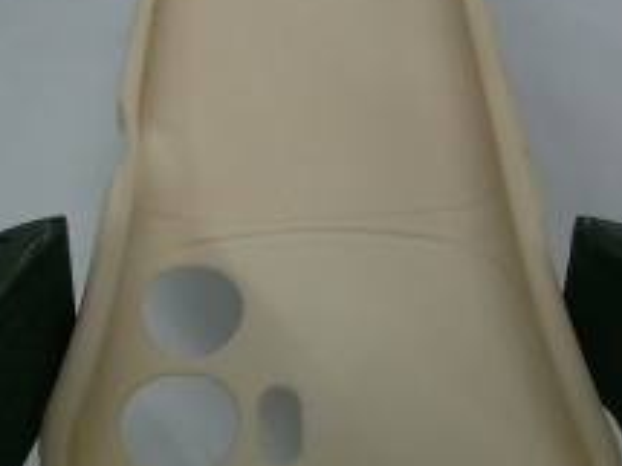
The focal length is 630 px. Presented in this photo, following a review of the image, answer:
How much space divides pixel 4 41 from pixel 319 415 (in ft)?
0.608

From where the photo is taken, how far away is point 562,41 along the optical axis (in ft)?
0.638

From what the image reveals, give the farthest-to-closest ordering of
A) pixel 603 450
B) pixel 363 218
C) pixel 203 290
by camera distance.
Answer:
1. pixel 203 290
2. pixel 363 218
3. pixel 603 450

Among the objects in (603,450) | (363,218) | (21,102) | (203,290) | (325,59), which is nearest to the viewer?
(603,450)

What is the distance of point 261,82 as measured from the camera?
0.435 ft

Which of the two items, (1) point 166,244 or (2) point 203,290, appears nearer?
(1) point 166,244

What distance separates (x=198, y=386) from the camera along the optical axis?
0.500 feet

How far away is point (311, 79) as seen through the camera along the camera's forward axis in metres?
0.132

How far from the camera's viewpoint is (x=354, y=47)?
5.42 inches

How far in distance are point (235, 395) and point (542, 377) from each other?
42 mm

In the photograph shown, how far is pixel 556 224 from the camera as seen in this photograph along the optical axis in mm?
167

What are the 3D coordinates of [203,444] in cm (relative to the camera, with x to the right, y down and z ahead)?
(-2.5, 4.9, 14.7)

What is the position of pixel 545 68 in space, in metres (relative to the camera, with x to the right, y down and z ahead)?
(0.069, -0.049, 0.190)

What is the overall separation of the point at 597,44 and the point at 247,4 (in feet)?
0.356

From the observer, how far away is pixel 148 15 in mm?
146

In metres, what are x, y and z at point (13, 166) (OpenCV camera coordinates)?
(-0.091, -0.020, 0.183)

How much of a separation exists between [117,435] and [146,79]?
0.079 m

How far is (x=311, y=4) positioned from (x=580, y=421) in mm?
111

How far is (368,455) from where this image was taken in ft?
0.274

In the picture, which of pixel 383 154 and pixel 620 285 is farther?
pixel 383 154

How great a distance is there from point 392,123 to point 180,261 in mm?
48

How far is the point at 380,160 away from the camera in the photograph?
11.2 centimetres
